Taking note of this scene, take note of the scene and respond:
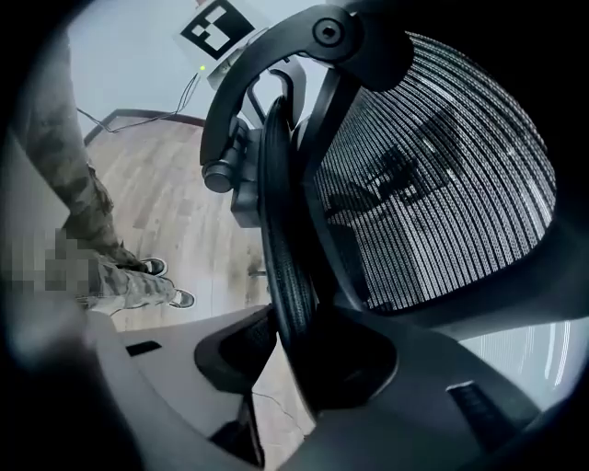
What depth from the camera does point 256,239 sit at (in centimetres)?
103.9

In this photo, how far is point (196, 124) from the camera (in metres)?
1.149

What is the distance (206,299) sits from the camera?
27.96 inches

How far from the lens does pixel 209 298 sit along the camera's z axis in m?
0.721

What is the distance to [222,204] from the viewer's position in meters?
0.996

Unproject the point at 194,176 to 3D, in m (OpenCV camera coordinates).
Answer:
(-0.840, -0.484, 0.952)

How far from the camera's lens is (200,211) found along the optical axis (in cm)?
88.7

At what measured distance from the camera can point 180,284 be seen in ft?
2.171

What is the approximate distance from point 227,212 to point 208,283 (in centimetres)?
53.1

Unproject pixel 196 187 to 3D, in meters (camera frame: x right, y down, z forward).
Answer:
(-0.787, -0.375, 0.931)

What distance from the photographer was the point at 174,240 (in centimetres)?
72.6

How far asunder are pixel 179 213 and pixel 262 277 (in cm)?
74.9

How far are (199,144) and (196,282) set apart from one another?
4.258ft

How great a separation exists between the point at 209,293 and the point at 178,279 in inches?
8.33

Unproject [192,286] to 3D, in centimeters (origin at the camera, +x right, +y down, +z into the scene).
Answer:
(-62.2, 31.3, 69.6)

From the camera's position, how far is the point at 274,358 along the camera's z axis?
28.94 inches
